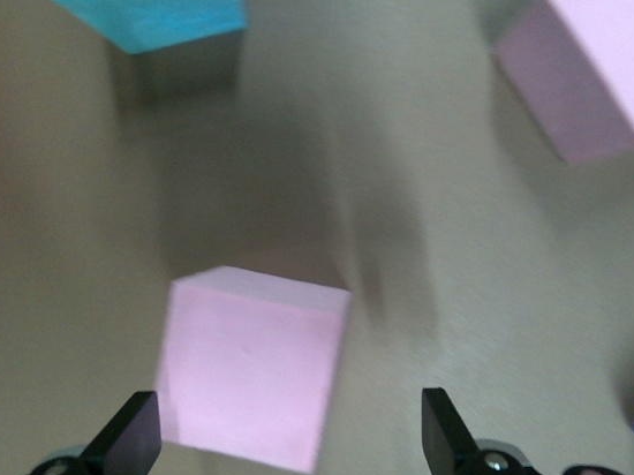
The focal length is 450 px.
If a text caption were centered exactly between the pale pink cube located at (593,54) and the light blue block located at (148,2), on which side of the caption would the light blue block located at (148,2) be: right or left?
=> left
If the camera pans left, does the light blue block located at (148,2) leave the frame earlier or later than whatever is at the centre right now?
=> later
